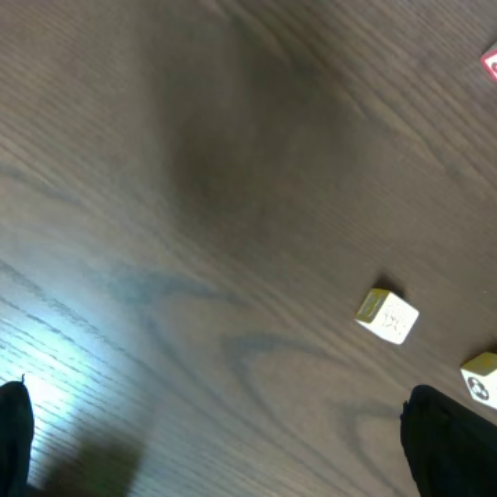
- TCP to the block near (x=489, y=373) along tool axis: 20.9 cm.
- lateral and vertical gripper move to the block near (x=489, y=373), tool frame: Right by 21.9 cm, then down by 17.6 cm.
